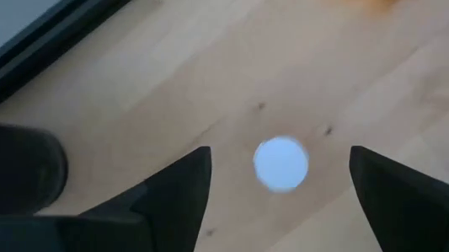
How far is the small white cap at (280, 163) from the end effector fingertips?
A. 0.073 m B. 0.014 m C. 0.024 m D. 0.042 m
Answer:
C.
